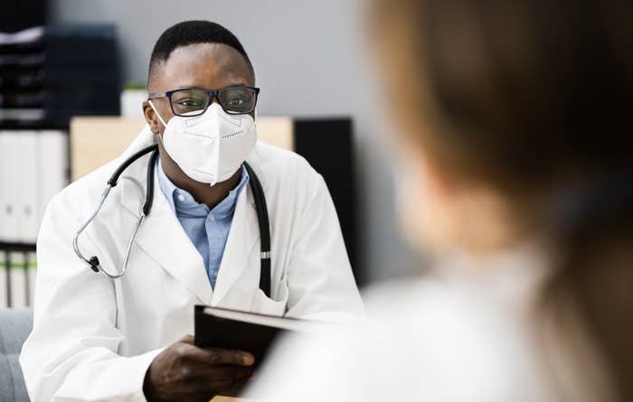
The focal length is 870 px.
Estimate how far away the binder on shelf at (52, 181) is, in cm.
327.9
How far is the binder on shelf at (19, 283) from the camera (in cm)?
319.9
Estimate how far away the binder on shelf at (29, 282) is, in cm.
320.3
